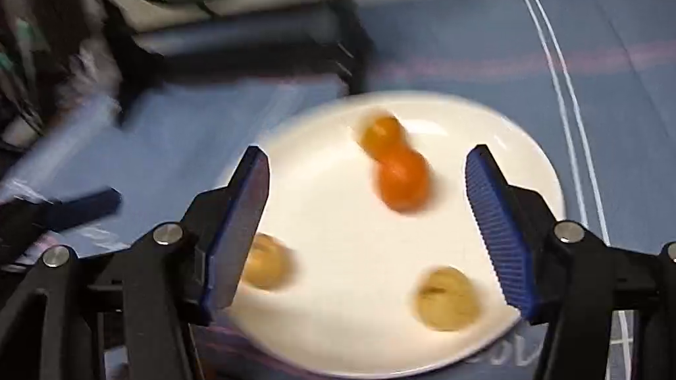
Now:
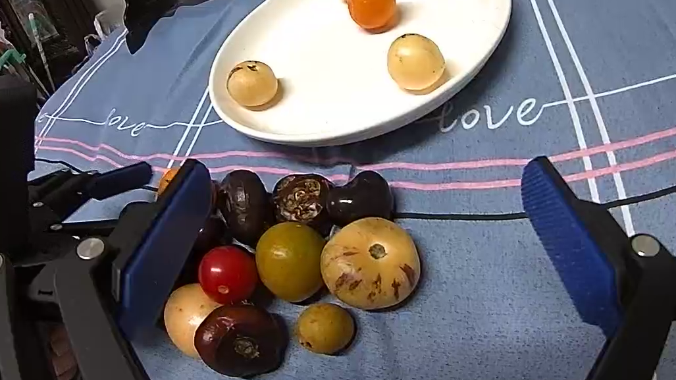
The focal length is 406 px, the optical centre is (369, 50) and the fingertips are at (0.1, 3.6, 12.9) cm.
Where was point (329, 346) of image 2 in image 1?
out of view
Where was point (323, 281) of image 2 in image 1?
out of view
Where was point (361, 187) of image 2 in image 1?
out of view
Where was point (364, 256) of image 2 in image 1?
out of view
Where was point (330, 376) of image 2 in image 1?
out of view
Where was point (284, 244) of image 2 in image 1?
out of view
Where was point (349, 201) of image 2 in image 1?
out of view
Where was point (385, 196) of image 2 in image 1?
out of view
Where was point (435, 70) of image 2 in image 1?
[464, 311]
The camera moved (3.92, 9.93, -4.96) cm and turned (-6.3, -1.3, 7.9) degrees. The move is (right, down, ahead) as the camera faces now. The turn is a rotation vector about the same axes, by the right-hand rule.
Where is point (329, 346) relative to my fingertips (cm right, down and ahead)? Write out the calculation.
Match in image 1: out of view, so can't triangulate
Estimated depth: about 14.3 cm
Right of the camera: about -1.8 cm
Down from the camera: about 13.0 cm
From the fingertips = (right, down, depth) - fingertips = (-1.8, 13.0, 14.3) - (0.1, 3.6, 12.9) = (-1.9, 9.4, 1.4) cm
Between the fingers? no
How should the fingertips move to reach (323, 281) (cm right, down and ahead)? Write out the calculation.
Match in image 1: out of view, so can't triangulate
Estimated depth: about 17.7 cm
Right of the camera: about -2.3 cm
Down from the camera: about 11.4 cm
From the fingertips = (right, down, depth) - fingertips = (-2.3, 11.4, 17.7) - (0.1, 3.6, 12.9) = (-2.4, 7.8, 4.8) cm
Between the fingers? no
